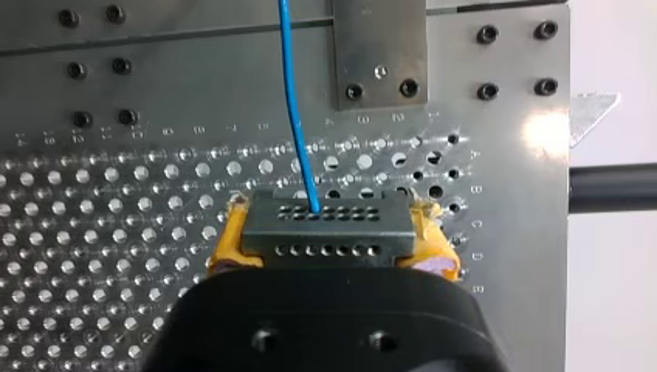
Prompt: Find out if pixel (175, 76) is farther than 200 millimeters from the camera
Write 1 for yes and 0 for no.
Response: 1

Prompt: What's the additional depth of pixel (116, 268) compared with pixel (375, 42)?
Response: 42 millimeters

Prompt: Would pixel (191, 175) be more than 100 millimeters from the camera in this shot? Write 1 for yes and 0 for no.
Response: 1

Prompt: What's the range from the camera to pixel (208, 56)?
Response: 280 millimeters

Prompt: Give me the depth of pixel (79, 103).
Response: 293 millimeters

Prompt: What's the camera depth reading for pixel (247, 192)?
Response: 291 millimeters

